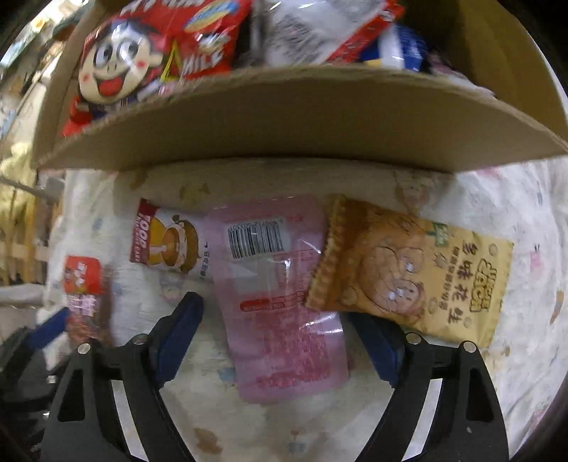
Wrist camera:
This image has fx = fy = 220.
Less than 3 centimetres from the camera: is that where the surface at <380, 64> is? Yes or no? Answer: no
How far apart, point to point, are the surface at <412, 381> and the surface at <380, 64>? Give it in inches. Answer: Around 4.7 inches.
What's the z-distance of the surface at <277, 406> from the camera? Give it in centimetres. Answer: Looks like 9.3 centimetres.
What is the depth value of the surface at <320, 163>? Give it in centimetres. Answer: The camera is 10.8 centimetres from the surface at <320, 163>.
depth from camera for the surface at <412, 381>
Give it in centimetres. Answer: Roughly 4.6 centimetres from the viewpoint.
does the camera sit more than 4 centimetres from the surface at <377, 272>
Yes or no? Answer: yes
